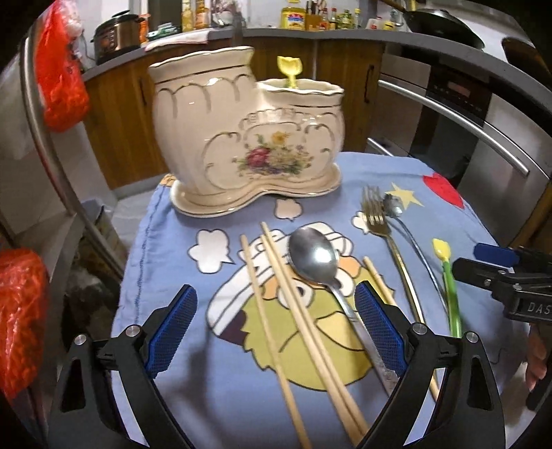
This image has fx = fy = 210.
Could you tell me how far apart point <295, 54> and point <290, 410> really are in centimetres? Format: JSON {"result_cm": 116}
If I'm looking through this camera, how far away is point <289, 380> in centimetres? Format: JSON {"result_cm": 11}
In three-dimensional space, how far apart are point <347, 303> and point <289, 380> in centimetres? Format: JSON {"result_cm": 7}
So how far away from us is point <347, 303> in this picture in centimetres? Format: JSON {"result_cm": 15}
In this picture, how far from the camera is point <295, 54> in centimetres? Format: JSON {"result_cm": 76}
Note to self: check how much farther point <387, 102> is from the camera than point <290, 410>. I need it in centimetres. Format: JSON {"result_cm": 42}
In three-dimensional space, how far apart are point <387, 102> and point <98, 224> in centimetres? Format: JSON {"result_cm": 101}
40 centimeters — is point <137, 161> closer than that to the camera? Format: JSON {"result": false}
